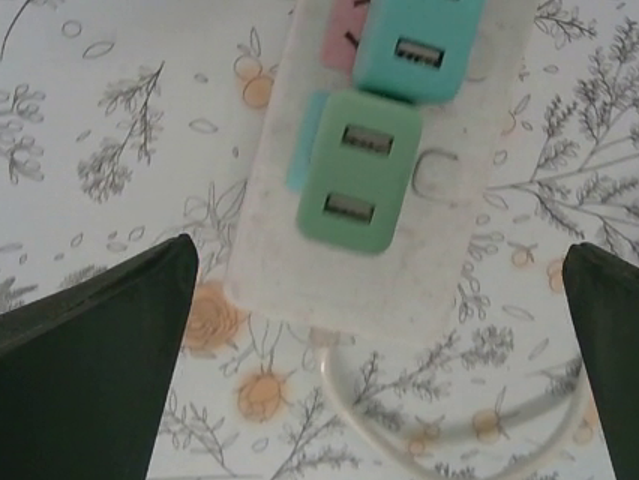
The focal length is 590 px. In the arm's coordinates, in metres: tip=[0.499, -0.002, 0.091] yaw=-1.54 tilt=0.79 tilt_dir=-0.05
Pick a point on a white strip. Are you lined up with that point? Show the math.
White strip: pixel (458, 233)
Where the gripper would land if it went straight down: (377, 251)
Gap right in the image ≈ 0.031 m
Gap up in the image ≈ -0.005 m, after correcting for the viewing angle (in raw pixels, the point is above the landing spot)
Image right, in the arm's axes = (cos(yaw), sin(yaw)) = (cos(-1.54), sin(-1.54)) = (0.031, -1.000)
Image up, in the arm's axes = (-sin(yaw), cos(yaw)) = (1.000, 0.031)
Move = gap right · image right + gap up · image up = 0.031 · (0.031, -1.000) + (-0.005) · (1.000, 0.031) = (-0.004, -0.031) m
Goal = tip + move = (0.499, -0.002) + (-0.004, -0.031) = (0.495, -0.033) m
Distance to move = √((-0.004)² + (-0.031)²) = 0.031 m
Lined up (within 0.02 m)? 0.031 ≥ 0.02, so no
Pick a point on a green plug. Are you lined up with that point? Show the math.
Green plug: pixel (360, 177)
Where the gripper would land if it went straight down: (377, 251)
Gap right in the image ≈ -0.004 m
Gap up in the image ≈ 0.019 m
Image right, in the arm's axes = (cos(yaw), sin(yaw)) = (cos(-1.54), sin(-1.54)) = (0.031, -1.000)
Image up, in the arm's axes = (-sin(yaw), cos(yaw)) = (1.000, 0.031)
Move = gap right · image right + gap up · image up = -0.004 · (0.031, -1.000) + 0.019 · (1.000, 0.031) = (0.019, 0.005) m
Goal = tip + move = (0.499, -0.002) + (0.019, 0.005) = (0.518, 0.003) m
Distance to move = √(0.019² + 0.005²) = 0.01965 m
Lined up (within 0.02 m)? 0.01965 < 0.02, so yes
